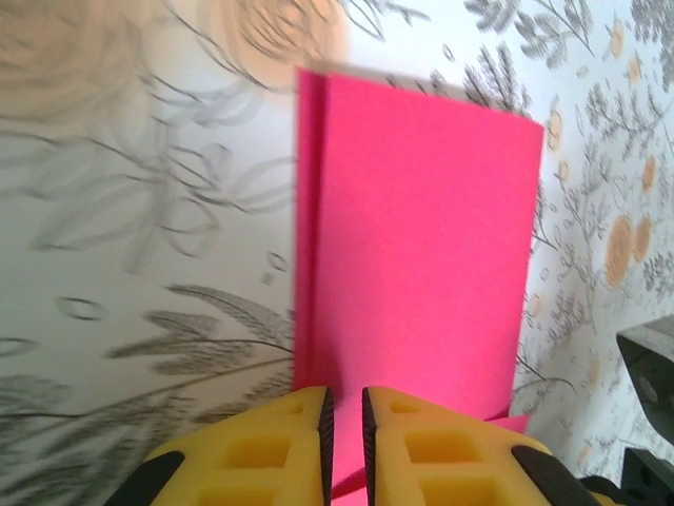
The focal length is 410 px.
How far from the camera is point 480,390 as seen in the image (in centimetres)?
14.0

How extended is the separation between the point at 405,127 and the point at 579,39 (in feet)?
0.35

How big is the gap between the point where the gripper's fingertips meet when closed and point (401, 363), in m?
0.02

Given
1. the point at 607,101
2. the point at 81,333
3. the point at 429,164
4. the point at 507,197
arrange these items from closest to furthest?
the point at 81,333, the point at 429,164, the point at 507,197, the point at 607,101

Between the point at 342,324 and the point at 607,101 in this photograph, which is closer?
the point at 342,324

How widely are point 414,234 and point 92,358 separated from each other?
0.248ft

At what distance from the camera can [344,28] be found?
0.09m

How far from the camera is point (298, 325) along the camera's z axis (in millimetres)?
88

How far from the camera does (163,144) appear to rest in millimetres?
66

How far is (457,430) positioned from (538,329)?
0.376 feet

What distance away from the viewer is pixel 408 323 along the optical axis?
0.363 feet

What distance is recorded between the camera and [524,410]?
16.9 cm

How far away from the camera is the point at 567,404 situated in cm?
20.0

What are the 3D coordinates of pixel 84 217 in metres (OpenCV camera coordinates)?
(-0.038, -0.005, 0.061)

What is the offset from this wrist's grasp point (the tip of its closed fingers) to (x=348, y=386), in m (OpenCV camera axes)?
(0.000, -0.002, 0.007)

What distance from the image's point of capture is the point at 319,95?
0.276 ft

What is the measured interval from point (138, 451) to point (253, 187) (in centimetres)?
5.1

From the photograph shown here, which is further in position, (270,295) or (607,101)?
(607,101)

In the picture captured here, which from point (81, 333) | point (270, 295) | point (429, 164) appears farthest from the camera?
point (429, 164)

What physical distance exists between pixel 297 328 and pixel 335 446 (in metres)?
0.03

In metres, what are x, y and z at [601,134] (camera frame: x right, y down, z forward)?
(0.118, -0.054, 0.183)

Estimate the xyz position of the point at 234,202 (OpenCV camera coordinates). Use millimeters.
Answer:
(-20, -9, 75)

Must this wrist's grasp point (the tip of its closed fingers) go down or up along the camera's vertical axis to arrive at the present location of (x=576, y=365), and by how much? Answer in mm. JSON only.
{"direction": "down", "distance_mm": 21}

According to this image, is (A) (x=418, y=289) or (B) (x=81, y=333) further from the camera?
(A) (x=418, y=289)

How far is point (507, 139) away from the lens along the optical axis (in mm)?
129

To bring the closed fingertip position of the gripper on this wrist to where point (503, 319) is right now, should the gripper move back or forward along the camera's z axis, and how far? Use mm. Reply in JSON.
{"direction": "forward", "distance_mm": 50}

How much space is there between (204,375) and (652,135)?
0.888ft
